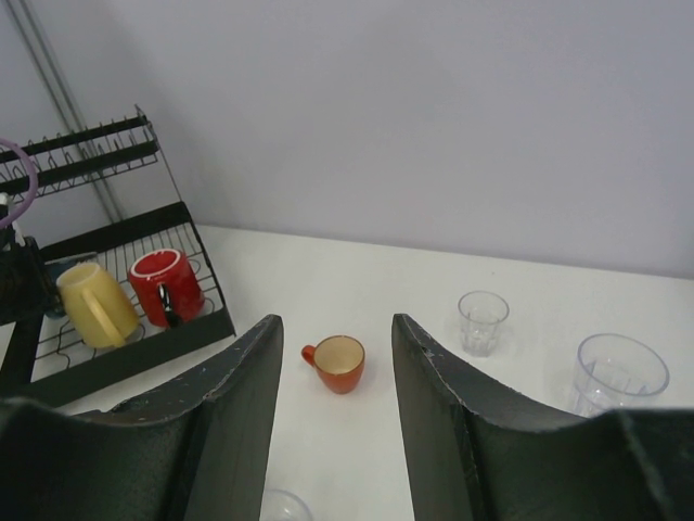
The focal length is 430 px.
Prompt: What is the depth value of pixel [470, 415], in m?
Response: about 0.067m

Prompt: how far away is pixel [591, 115] from the camera in this shot
Answer in m.
Response: about 0.577m

Prompt: I'd like the distance from the camera to pixel [313, 156]. Answer in m.
Response: about 0.750m

Prompt: Determine whether pixel [321, 498] or pixel [521, 181] is closer to the camera.
Response: pixel [321, 498]

Prompt: At what distance from the camera does pixel [672, 161] appear, in m?
Response: about 0.580m

